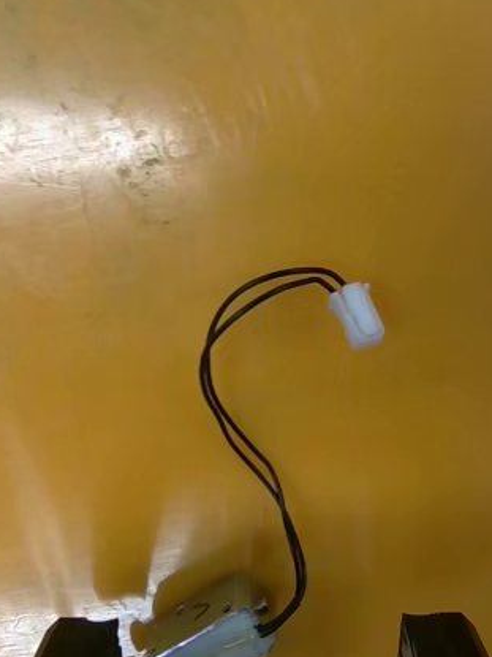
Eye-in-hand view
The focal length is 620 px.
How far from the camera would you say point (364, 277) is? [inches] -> 3.8 inches
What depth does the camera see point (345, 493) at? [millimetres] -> 107 millimetres
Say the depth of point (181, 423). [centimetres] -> 10.3 centimetres
